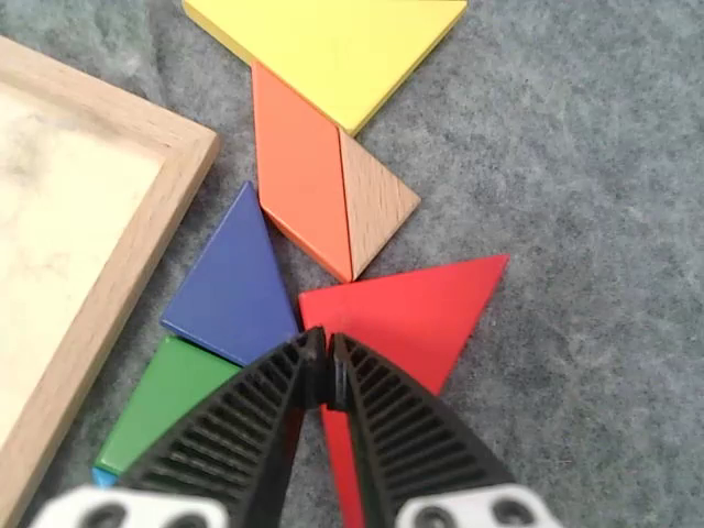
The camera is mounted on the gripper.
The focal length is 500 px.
Question: what is the distance from camera to the orange parallelogram at pixel (304, 169) minus the distance to pixel (167, 413)
Answer: 2.5 cm

Question: Work out how far the plain wood triangle at pixel (374, 202) is from the camera's viewpoint.
Answer: 15.6 cm

Question: Which lies at a shorter distance from the camera: the dark blue triangle at pixel (238, 287) or pixel (362, 363)?
Answer: pixel (362, 363)

Question: For this image, determine the depth of pixel (531, 111).
Answer: 18.1 cm

Question: how far away is the yellow triangle at pixel (337, 43) from the camera in this shot
Answer: 16.4 cm

Question: I'm trying to tell which is farther from the camera, the red triangle at pixel (407, 312) or pixel (492, 510).
Answer: the red triangle at pixel (407, 312)

Question: closer to camera: pixel (638, 101) or pixel (384, 189)?
Answer: pixel (384, 189)

Question: what is distance of pixel (55, 77) to the camera
Answer: 14.2 cm

